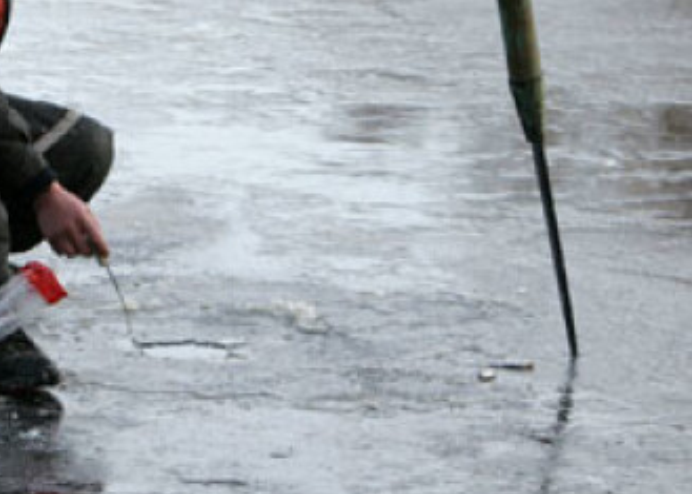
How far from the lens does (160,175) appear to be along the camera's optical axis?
15.6 meters

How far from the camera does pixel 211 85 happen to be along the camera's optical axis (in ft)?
59.8

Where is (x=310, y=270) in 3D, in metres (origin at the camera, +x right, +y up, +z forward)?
(-0.09, -0.06, 13.52)

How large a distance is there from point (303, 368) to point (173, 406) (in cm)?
67

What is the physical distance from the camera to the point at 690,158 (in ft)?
53.5

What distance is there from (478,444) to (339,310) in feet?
6.77

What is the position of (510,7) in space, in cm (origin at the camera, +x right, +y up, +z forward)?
(37, 54, 1232)

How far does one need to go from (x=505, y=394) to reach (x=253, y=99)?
20.7 feet

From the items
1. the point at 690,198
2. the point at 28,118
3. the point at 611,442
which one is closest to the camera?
the point at 611,442

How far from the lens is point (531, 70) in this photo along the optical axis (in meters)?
12.5

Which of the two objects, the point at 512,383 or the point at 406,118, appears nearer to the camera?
the point at 512,383

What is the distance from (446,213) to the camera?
14.8 m

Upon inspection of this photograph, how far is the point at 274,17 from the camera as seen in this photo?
2086cm

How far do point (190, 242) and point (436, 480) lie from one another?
12.6 ft

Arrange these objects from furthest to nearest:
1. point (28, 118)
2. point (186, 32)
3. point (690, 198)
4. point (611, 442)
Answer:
point (186, 32), point (690, 198), point (28, 118), point (611, 442)

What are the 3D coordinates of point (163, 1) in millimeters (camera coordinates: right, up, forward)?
(-718, 965, 21485)

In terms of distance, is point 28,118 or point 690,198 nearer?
point 28,118

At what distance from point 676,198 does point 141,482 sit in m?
5.24

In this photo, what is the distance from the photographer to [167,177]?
1552cm

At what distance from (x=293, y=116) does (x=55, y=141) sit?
14.4 feet

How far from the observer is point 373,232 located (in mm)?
14311

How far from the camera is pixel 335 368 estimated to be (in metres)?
11.8

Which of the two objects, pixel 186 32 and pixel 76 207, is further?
pixel 186 32
